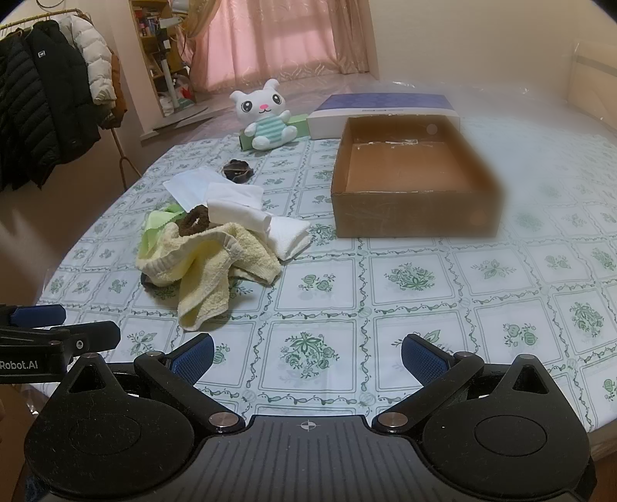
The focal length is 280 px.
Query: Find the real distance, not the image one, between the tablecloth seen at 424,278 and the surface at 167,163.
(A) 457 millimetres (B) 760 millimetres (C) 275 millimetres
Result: (B)
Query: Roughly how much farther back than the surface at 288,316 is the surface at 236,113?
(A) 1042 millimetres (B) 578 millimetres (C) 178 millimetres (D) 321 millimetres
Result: (D)
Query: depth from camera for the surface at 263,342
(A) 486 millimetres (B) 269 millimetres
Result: (B)
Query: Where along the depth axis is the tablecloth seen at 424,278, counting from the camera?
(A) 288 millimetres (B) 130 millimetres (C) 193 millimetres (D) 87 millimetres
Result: (A)
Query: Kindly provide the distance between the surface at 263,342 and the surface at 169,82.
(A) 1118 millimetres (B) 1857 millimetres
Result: (B)
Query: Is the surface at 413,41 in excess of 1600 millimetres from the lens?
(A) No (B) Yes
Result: (A)
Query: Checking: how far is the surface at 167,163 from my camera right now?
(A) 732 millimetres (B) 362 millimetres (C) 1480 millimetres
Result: (A)
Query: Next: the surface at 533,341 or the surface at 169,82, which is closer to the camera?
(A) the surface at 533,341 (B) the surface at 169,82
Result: (A)
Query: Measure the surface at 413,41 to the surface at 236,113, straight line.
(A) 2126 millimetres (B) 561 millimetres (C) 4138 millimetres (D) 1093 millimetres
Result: (D)
